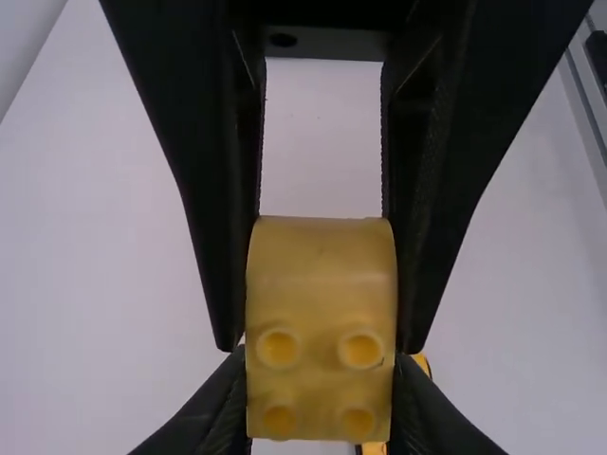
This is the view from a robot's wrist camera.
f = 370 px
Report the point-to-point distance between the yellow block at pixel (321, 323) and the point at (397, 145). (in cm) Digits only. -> 4.9
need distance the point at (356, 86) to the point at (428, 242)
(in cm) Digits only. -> 41.8
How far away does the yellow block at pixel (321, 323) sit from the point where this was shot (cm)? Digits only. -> 7.7
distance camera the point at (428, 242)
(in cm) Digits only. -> 6.6
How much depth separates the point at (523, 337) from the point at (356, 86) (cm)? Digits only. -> 13.4
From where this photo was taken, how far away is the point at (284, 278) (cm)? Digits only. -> 7.7
